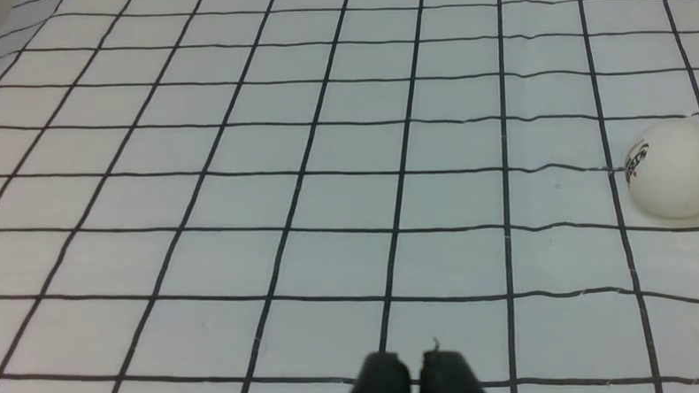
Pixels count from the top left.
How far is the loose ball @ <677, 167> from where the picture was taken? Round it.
12 in

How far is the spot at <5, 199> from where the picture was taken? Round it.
15 in

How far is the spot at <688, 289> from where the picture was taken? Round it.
12 in

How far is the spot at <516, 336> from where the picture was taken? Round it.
11 in

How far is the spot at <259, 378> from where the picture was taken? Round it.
11 in

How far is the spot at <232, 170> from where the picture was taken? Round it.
15 in

